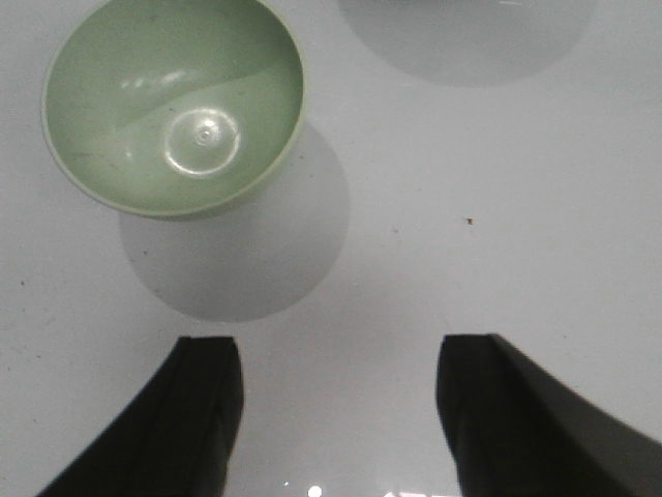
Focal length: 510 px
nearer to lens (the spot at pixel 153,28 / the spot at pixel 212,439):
The spot at pixel 212,439
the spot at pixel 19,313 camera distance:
29 cm
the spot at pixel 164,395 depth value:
9 cm
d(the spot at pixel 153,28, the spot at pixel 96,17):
3 cm
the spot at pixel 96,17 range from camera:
29 cm
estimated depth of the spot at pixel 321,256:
29 cm
